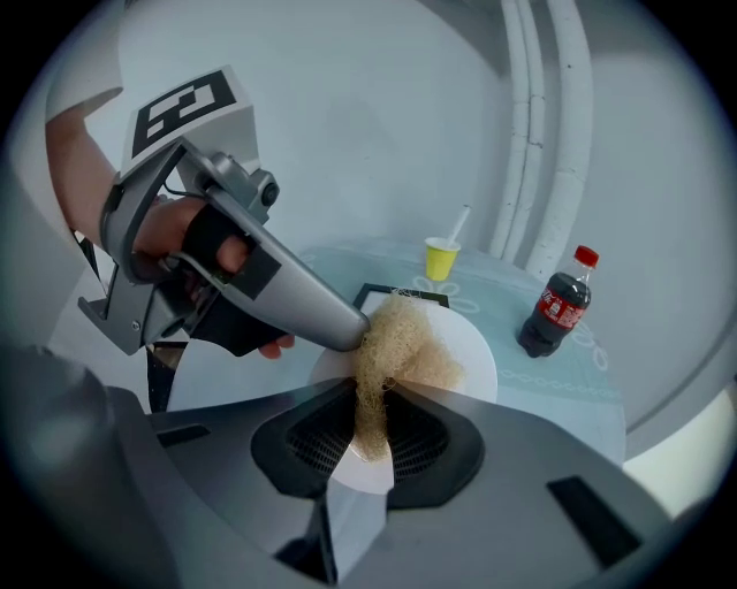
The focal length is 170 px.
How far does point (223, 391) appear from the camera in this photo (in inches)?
6.12

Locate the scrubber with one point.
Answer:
(392, 346)

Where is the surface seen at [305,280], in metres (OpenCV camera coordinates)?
(-0.027, -0.006, 0.071)

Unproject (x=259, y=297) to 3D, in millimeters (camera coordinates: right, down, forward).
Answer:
(-44, 1, 64)

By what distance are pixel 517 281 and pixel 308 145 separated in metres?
0.809

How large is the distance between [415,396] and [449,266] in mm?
314

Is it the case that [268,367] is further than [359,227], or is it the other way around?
[359,227]

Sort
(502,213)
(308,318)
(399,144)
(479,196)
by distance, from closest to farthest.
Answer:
(308,318) → (502,213) → (399,144) → (479,196)

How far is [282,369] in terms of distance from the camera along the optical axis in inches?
7.49

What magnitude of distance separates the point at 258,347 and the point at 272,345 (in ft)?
0.033

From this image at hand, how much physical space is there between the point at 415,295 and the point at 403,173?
59.6 centimetres

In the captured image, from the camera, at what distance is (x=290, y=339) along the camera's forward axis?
11.2 cm

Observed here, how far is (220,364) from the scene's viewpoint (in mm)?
186

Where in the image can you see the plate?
(466, 356)

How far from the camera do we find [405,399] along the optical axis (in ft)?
0.259

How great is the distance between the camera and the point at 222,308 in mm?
84

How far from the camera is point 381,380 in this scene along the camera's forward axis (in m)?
0.101

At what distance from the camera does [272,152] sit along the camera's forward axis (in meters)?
0.493

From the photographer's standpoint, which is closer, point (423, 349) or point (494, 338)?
point (423, 349)
